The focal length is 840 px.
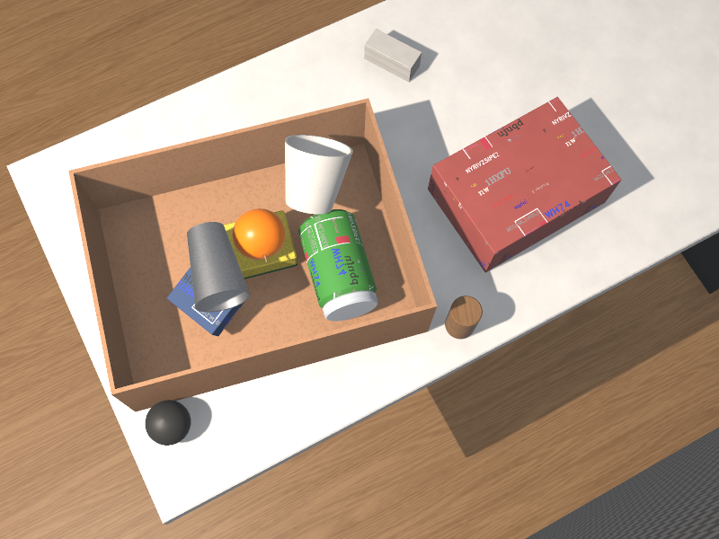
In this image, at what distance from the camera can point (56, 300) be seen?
6.974 ft

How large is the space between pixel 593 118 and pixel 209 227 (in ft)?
1.954

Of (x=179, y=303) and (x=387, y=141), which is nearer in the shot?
(x=179, y=303)

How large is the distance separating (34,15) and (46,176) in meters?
1.411

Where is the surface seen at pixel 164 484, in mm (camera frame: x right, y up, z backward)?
(-247, -273, -1072)

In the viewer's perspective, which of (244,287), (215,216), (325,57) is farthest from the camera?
(325,57)

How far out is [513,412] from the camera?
205.3 centimetres

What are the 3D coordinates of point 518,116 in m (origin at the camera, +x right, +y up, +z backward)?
(0.235, 0.227, -1.254)

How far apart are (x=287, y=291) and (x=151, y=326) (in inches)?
7.39

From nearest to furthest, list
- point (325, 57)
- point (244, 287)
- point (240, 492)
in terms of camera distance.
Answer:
point (244, 287)
point (325, 57)
point (240, 492)

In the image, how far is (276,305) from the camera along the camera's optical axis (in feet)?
3.767

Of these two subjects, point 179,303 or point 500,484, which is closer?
point 179,303

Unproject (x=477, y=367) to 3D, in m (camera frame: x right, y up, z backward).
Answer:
(0.292, -0.243, -2.088)

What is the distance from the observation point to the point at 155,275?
116.0 cm

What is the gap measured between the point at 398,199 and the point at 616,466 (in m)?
1.230

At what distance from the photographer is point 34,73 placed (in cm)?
233.9

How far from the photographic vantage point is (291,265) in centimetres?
115.9

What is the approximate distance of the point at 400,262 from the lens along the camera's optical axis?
1.172 metres

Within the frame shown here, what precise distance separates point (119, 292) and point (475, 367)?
1140 mm

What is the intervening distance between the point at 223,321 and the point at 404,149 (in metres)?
0.371

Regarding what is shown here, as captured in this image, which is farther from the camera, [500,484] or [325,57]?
[500,484]

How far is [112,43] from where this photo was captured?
2.374 meters

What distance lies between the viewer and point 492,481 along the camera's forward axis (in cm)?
199.9
